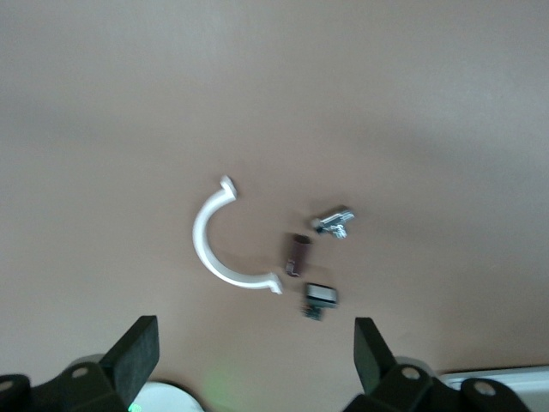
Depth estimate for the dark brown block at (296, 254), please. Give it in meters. 0.504
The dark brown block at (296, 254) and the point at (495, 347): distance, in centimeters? 40.5
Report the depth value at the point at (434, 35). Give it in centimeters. 40.3
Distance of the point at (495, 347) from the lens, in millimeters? 582
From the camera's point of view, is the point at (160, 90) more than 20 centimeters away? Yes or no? Yes
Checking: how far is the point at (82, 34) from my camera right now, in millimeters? 421
